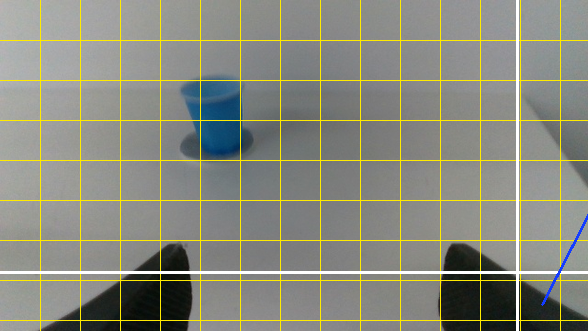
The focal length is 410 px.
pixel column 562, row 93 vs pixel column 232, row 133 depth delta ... 11.6 centimeters
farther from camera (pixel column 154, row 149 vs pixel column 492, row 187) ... pixel column 154, row 149
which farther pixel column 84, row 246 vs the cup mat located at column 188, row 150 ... the cup mat located at column 188, row 150
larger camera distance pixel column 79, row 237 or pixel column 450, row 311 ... pixel column 79, row 237
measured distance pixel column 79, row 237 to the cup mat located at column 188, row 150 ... 16.6 centimeters
